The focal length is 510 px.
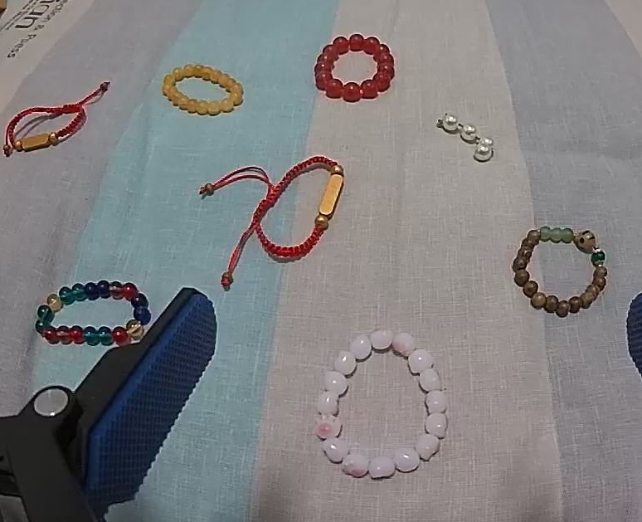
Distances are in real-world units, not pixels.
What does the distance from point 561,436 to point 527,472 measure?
2.7 centimetres

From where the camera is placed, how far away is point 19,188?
34.5cm

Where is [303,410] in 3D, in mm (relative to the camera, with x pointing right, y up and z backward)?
(-11, -77, -256)

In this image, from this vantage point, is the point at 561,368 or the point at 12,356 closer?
the point at 561,368

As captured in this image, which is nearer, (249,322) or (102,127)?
(249,322)

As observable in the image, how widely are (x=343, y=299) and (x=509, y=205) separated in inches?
4.82

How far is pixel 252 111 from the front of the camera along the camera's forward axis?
373mm

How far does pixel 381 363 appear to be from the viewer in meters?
0.27

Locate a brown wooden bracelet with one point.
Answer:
(561,271)

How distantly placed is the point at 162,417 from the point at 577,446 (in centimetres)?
21.6

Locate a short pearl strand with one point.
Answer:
(468, 137)

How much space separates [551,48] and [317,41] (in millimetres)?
214

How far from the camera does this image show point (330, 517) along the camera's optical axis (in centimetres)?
22.5

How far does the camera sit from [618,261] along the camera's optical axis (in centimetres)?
27.9

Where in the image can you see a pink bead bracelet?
[382,404]

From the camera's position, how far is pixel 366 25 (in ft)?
1.42

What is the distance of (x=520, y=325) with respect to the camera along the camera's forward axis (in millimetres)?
267

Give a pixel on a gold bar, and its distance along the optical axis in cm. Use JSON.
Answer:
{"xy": [332, 194], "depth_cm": 31.6}

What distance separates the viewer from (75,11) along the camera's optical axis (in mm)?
499

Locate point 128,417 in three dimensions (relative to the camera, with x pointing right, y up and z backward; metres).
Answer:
(-0.033, -0.027, -0.080)
